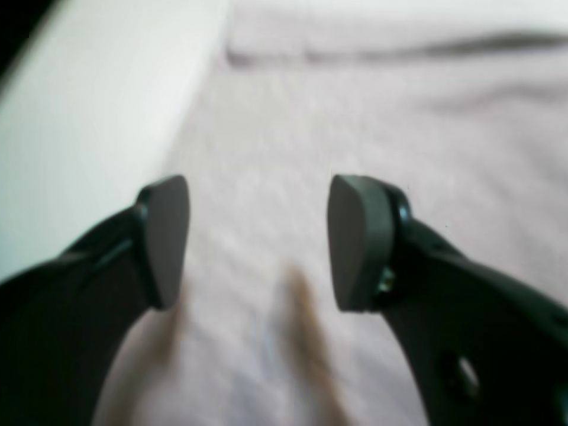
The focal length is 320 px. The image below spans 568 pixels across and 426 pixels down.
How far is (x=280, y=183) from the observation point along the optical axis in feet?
0.66

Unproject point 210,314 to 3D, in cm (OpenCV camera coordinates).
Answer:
(-4.1, 5.6, 17.6)

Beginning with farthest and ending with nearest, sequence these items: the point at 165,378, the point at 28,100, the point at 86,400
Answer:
1. the point at 28,100
2. the point at 165,378
3. the point at 86,400

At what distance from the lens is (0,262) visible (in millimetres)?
186

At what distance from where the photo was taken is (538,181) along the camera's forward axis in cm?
20.1

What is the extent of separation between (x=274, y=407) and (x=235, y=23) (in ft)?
0.86

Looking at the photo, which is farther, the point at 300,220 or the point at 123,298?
the point at 300,220

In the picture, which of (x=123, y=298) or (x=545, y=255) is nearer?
(x=123, y=298)

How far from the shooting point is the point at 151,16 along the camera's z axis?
0.828 feet

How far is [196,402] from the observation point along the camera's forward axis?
161 mm

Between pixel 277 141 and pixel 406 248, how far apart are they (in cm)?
14.7

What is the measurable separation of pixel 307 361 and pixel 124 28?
0.28m

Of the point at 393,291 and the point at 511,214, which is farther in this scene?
the point at 511,214

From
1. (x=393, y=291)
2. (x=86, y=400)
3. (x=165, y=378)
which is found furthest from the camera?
(x=165, y=378)

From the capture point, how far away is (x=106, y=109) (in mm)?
225

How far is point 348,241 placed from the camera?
92 millimetres

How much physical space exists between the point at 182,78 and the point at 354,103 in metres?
0.12

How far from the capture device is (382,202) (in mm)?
84

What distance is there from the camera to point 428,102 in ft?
0.72

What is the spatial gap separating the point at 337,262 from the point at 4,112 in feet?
0.90

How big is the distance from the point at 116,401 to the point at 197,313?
6.0 centimetres

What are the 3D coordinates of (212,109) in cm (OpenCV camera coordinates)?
(-5.0, -7.2, 22.2)

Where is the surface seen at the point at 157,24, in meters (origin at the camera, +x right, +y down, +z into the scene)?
(-0.101, -0.150, 0.250)
